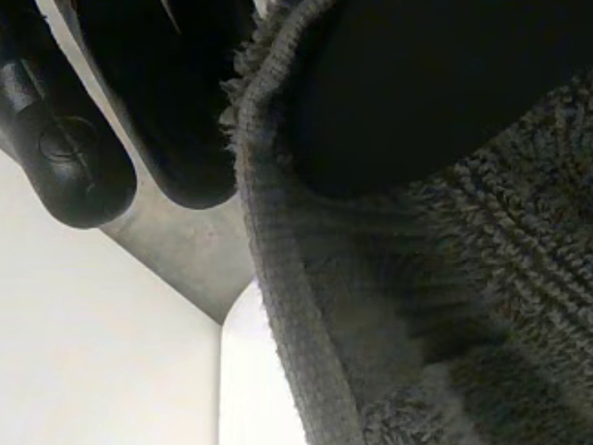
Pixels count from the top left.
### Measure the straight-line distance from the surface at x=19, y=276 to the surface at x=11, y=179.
0.134m

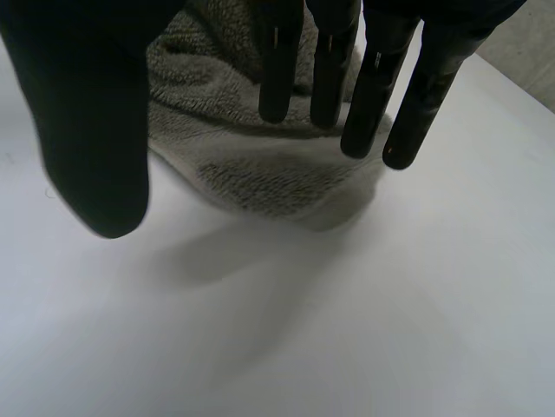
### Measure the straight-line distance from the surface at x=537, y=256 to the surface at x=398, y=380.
0.190m

